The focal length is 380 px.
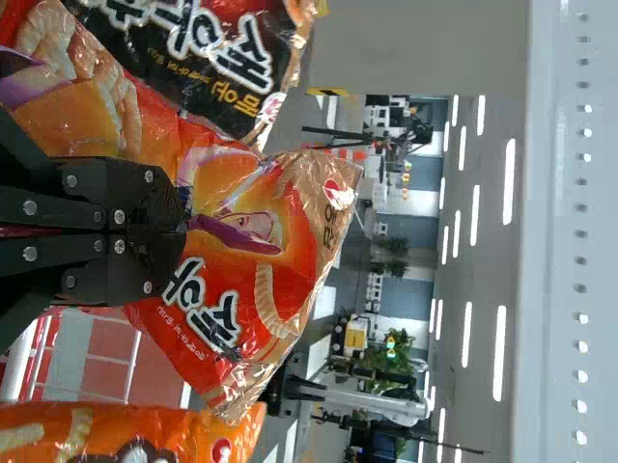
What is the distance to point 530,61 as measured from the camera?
0.244 metres

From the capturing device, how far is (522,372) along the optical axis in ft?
0.698

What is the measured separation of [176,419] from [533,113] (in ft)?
0.951

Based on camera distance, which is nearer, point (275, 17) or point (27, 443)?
point (27, 443)

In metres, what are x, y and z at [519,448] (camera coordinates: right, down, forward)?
(0.113, 0.120, 0.206)

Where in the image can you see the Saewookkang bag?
(281, 290)

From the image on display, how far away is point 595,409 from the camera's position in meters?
0.204

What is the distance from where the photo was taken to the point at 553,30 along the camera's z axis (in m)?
0.246

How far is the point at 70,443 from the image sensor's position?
0.646 ft

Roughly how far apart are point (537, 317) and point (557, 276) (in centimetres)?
2.7

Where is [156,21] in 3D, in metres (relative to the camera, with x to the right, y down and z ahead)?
(-0.099, -0.132, 0.239)

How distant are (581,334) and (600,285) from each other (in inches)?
1.16

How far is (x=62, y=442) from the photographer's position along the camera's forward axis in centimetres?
19.6

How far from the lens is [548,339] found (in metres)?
0.214

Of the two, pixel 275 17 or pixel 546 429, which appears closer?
pixel 546 429

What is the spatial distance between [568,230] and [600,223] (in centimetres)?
1.8

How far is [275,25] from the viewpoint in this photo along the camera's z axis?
269 millimetres

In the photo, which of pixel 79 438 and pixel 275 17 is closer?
pixel 79 438
